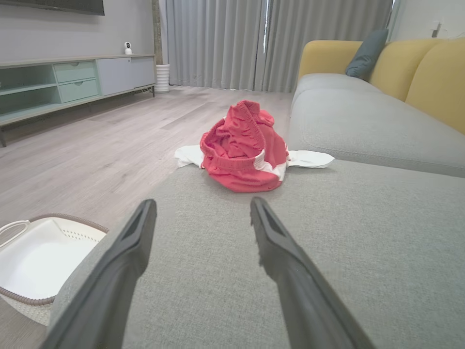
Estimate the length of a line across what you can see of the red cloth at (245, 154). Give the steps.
Real size ≈ 12.7 cm
Edges: (219, 182), (272, 128)
Apparent size = sqrt((272 - 219)^2 + (182 - 128)^2) = 76 px
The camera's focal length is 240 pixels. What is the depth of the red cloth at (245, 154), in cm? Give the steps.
Depth = focal length * real size / apparent size = 240 * 12.7 / 76 = 40.1 cm
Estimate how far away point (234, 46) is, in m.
3.521
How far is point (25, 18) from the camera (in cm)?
177.8
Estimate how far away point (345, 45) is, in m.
2.326
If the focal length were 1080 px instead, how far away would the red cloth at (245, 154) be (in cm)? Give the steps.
Depth = focal length * real size / apparent size = 1080 * 12.7 / 76 = 180.5 cm
